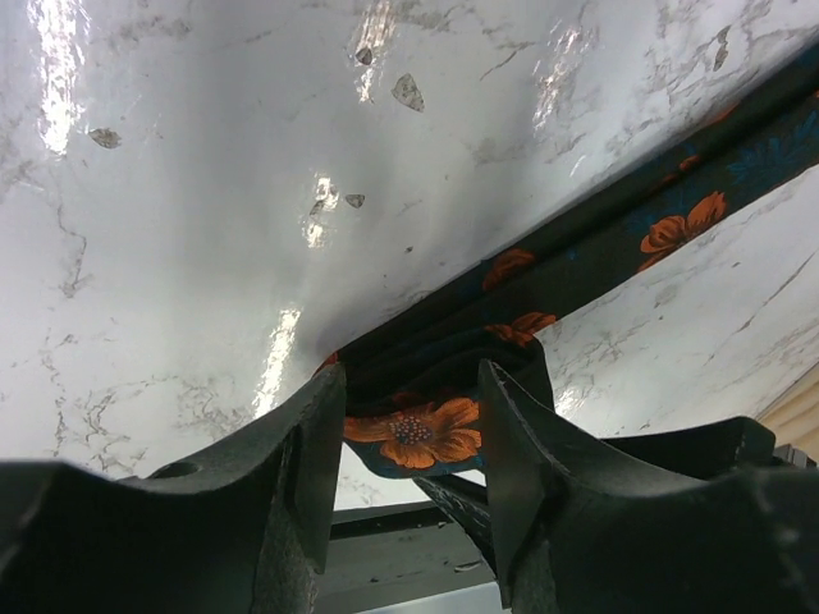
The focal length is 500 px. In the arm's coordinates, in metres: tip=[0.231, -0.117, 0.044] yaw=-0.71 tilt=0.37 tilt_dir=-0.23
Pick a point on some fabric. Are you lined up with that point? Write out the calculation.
Fabric: pixel (413, 403)
Where the gripper would land: (376, 295)
Error right in the picture ≈ 0.003 m
Error up in the picture ≈ -0.026 m
Picture right, in the arm's axes = (cos(yaw), sin(yaw)) = (cos(-0.71), sin(-0.71)) = (0.758, -0.652)
Picture up, in the arm's axes = (-sin(yaw), cos(yaw)) = (0.652, 0.758)
Move = error right × picture right + error up × picture up = 0.003 × (0.758, -0.652) + (-0.026) × (0.652, 0.758) = (-0.015, -0.022) m
Target = tip + move = (0.231, -0.117) + (-0.015, -0.022) = (0.216, -0.139) m
Length of the move = √((-0.015)² + (-0.022)²) = 0.027 m
Lined up (within 0.02 m)? 0.027 ≥ 0.02, so no
